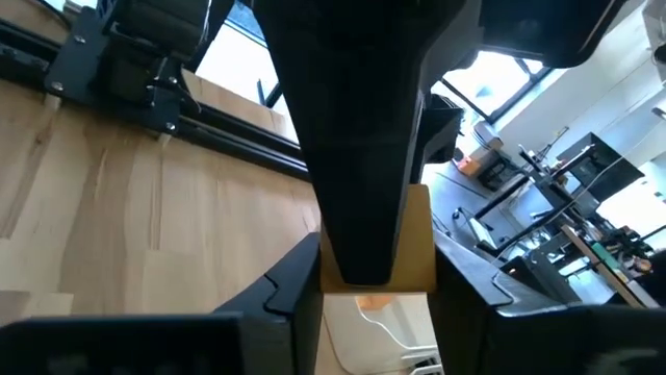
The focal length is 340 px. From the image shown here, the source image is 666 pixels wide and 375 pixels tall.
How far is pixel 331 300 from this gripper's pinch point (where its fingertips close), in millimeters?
297

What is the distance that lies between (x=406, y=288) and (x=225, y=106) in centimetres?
54.3

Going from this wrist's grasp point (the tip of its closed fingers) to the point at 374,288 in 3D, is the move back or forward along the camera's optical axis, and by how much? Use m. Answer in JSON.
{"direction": "back", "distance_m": 0.022}

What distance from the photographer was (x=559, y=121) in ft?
15.104

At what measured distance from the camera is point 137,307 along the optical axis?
26.8 cm

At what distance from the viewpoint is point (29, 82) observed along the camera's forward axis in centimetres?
33.6

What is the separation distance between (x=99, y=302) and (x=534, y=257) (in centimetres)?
304.2

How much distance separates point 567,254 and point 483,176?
7.371 feet

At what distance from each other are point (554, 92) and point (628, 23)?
1.071 meters

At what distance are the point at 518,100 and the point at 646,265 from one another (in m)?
2.793

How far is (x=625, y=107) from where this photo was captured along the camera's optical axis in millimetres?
4319

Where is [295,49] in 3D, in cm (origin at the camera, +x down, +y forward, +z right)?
(-2.4, 5.7, -0.8)

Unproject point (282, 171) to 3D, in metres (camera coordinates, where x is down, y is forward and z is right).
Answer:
(-0.028, 0.534, -0.090)

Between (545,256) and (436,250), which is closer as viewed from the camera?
(436,250)

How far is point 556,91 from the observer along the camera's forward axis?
4.535 m

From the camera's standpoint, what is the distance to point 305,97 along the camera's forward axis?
61 millimetres

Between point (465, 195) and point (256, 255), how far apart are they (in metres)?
4.570

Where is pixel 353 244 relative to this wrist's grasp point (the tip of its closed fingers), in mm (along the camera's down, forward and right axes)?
(-6, -31, -7)

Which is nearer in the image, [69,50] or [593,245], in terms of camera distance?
[69,50]

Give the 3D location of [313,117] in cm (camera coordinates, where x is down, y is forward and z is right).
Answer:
(-1.3, 6.2, -0.5)

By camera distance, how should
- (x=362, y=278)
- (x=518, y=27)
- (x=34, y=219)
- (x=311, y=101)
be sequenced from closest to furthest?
(x=311, y=101) → (x=362, y=278) → (x=518, y=27) → (x=34, y=219)

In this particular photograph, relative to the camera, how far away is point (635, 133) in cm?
413.1

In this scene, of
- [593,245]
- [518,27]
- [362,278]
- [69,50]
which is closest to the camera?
[362,278]

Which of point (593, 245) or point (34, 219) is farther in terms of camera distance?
point (593, 245)

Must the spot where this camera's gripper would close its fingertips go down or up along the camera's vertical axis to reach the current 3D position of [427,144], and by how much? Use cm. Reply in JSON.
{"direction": "up", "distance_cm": 3.5}

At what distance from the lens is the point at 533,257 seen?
2694 mm

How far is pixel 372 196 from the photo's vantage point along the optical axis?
70mm
